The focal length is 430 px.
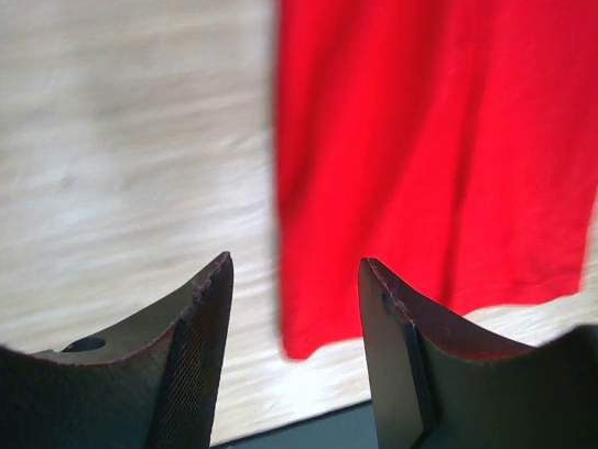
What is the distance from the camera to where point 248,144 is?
244 millimetres

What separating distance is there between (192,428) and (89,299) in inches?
7.69

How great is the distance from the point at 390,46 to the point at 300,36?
5.0 cm

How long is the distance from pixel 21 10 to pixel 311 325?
0.777 ft

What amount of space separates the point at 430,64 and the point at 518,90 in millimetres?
65

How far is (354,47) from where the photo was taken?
0.749 feet

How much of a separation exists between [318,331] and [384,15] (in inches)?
7.90

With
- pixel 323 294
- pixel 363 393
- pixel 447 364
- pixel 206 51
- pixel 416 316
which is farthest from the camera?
pixel 363 393

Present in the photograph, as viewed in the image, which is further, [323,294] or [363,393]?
[363,393]

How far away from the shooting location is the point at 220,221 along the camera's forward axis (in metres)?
0.257

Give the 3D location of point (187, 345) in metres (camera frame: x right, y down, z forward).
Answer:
(-0.023, 0.024, 0.089)

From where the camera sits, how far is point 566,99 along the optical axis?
0.269 m

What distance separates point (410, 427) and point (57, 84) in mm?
222

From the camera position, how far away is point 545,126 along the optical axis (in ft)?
0.897

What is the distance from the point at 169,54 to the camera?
218mm

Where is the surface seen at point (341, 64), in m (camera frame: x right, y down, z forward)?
(0.023, -0.086, 0.230)

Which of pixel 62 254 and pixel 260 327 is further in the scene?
pixel 260 327

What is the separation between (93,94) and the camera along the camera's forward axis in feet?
0.717

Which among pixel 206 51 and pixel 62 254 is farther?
pixel 62 254

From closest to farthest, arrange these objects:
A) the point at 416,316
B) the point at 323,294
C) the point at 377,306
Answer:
the point at 416,316 → the point at 377,306 → the point at 323,294

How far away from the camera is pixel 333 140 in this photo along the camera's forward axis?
0.246m

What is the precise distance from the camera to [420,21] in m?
0.230

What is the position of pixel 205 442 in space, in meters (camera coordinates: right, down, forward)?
(-0.023, 0.053, 0.106)
